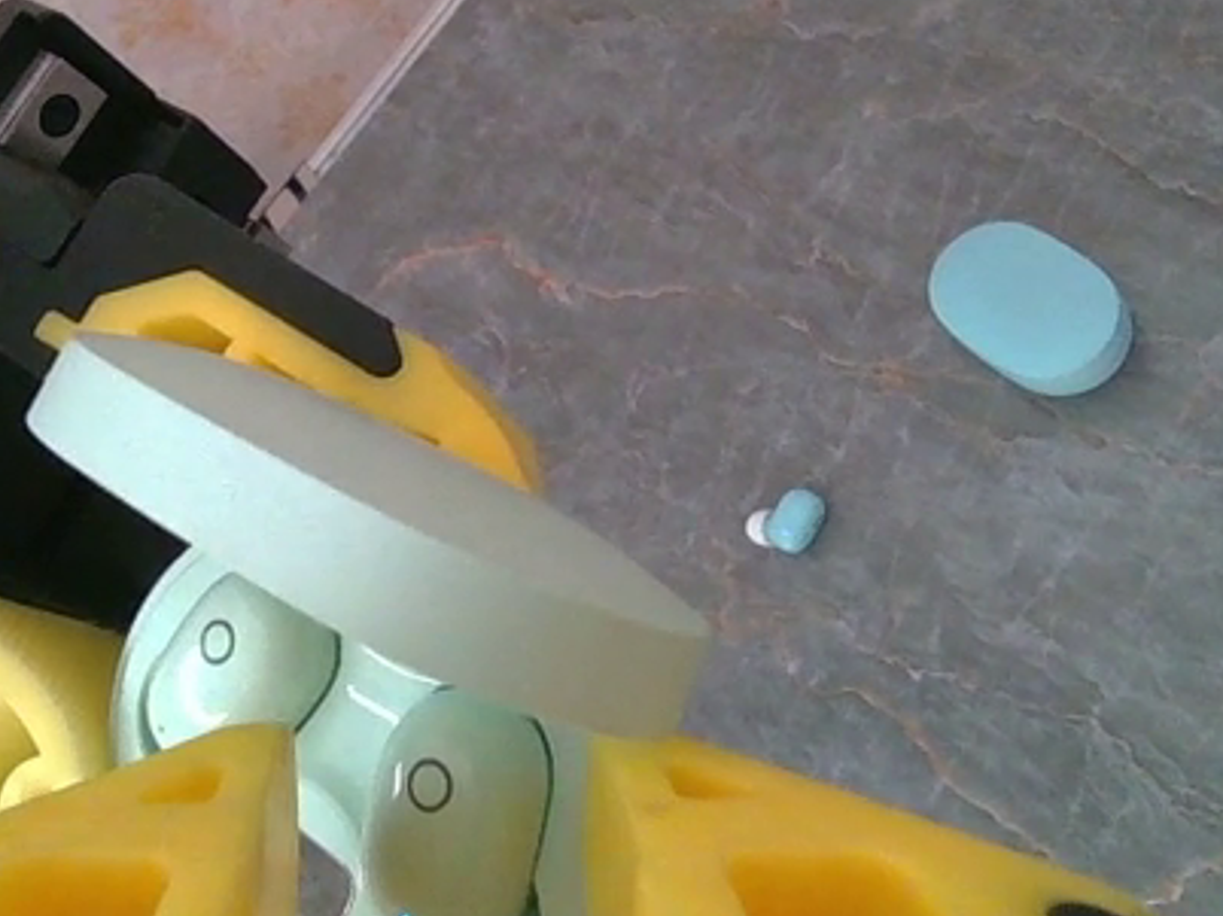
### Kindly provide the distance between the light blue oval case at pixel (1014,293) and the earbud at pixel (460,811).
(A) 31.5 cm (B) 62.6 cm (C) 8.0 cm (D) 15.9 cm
(A) 31.5 cm

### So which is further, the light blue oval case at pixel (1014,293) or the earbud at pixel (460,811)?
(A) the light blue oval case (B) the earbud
(A) the light blue oval case

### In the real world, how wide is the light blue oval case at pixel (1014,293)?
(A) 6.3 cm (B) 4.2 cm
(B) 4.2 cm

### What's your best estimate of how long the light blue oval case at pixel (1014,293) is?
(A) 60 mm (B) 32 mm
(A) 60 mm

